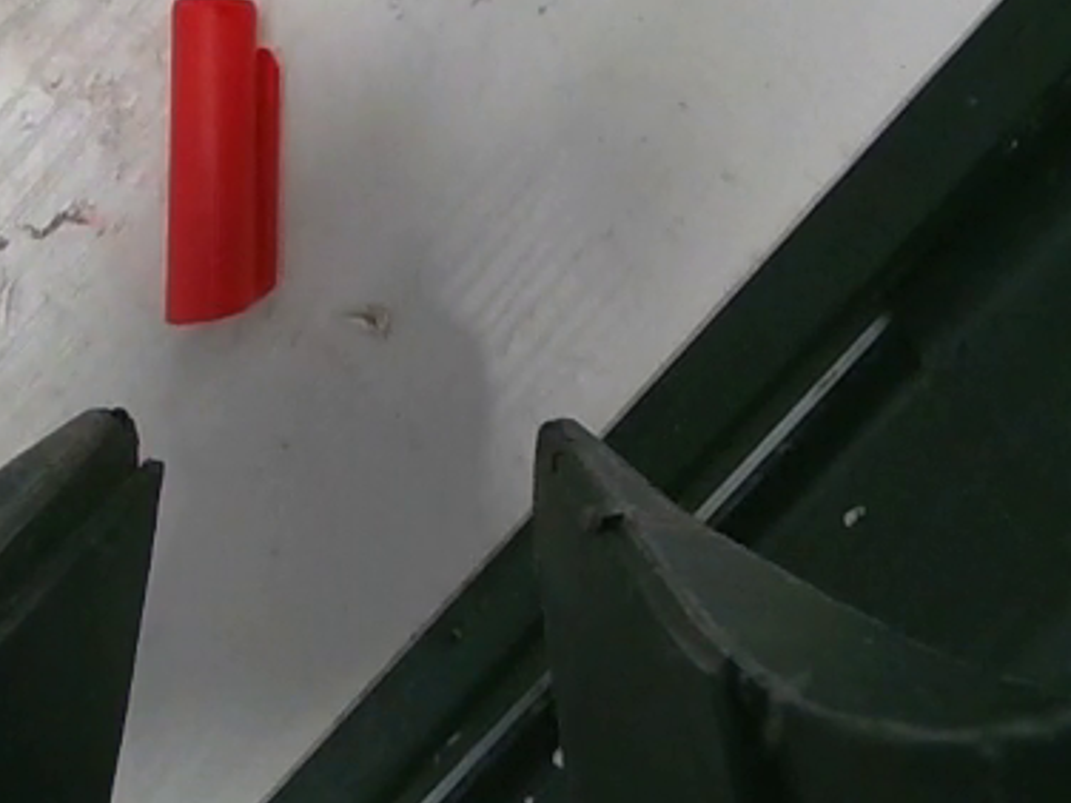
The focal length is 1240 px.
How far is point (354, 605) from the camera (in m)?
0.180
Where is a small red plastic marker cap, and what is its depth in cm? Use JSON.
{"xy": [226, 72], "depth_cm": 16.0}
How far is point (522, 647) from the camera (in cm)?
18.6
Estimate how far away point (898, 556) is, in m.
0.189
